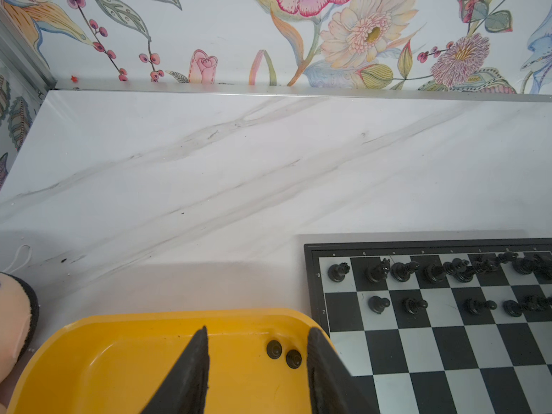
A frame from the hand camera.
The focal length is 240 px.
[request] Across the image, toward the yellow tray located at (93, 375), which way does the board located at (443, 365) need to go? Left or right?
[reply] Left.
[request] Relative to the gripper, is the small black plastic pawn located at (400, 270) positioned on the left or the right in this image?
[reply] Right.
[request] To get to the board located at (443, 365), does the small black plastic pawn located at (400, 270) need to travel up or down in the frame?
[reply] Down.
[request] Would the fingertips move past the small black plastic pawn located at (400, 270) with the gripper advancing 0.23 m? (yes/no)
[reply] Yes.
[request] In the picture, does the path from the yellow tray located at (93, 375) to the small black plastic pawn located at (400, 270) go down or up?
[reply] Up.
